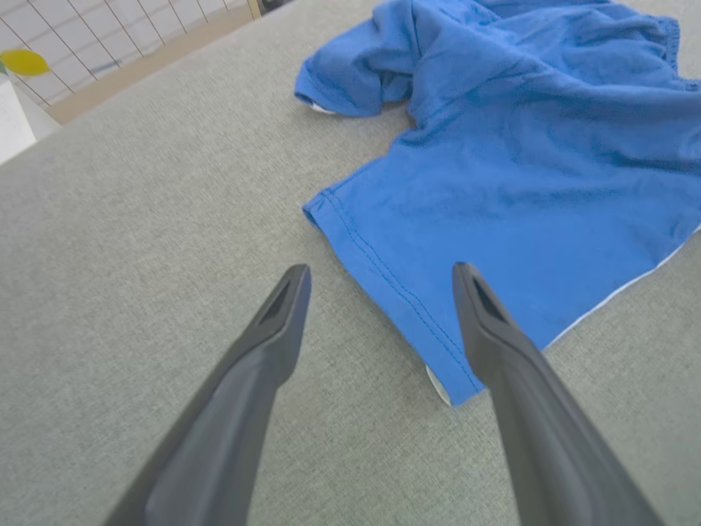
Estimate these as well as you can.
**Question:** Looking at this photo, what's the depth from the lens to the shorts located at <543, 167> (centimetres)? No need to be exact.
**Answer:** Approximately 22 cm

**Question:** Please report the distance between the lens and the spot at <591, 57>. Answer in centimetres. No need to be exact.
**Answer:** Approximately 22 cm

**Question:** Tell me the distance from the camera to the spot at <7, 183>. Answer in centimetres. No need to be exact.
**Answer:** Approximately 26 cm

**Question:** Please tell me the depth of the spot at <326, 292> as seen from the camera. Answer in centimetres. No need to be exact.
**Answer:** Approximately 21 cm

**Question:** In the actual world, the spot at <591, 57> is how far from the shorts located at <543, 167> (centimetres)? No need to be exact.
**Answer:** Approximately 8 cm

